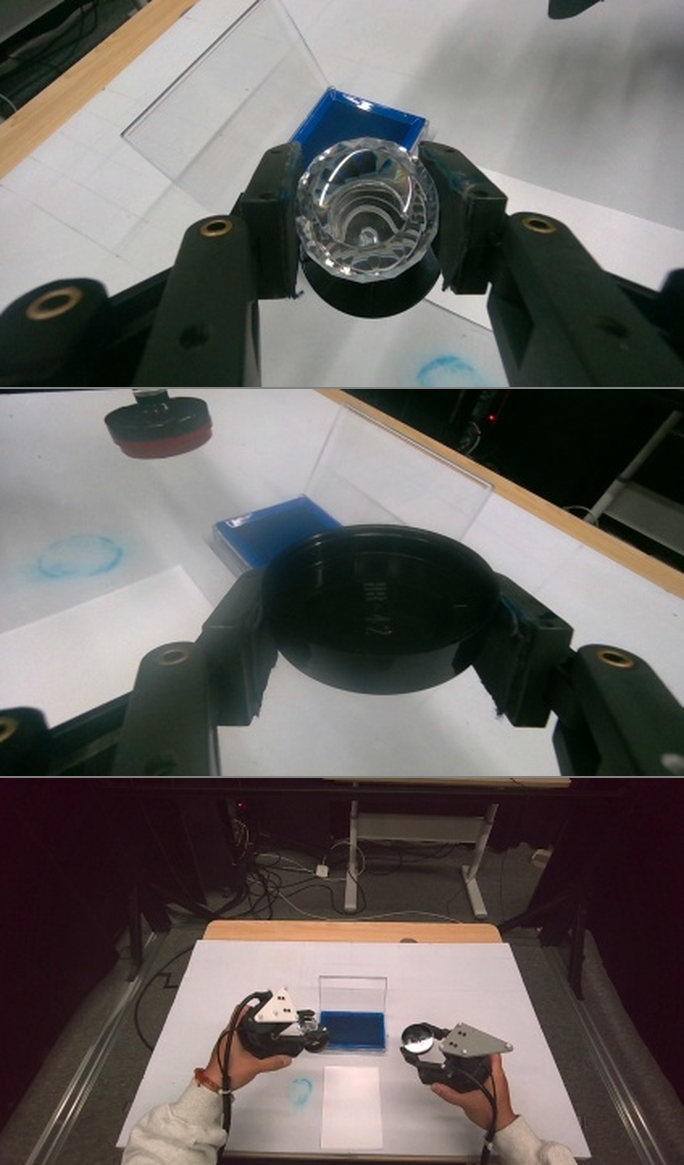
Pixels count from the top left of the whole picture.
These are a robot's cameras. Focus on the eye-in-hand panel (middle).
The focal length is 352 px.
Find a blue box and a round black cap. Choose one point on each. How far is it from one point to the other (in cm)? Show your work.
Blue box: pixel (270, 530), depth ≈ 26.7 cm
Round black cap: pixel (380, 605), depth ≈ 10.8 cm
Gap across the image ≈ 8.1 cm
Depth gap = 26.7 - 10.8 = 15.9 cm
Total distance = √(gap across the image² + depth gap²) = √(8.1² + 15.9²) = 17.8 cm
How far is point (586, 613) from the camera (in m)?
0.280
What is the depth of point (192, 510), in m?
0.291
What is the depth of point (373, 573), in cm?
12.5
